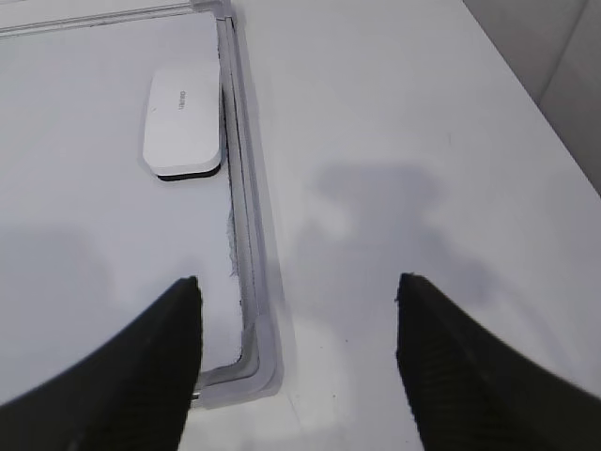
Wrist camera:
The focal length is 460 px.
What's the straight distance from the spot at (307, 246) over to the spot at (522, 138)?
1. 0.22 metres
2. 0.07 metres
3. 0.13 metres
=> 1.
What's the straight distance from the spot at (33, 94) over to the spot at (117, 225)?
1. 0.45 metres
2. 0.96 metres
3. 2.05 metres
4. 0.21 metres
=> 4.
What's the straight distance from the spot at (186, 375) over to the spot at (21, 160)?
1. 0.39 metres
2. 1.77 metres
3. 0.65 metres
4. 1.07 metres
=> 1.
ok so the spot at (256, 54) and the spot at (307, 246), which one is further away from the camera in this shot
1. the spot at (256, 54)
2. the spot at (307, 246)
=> 1.
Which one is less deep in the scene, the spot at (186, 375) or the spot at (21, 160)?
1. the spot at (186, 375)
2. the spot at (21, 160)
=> 1.
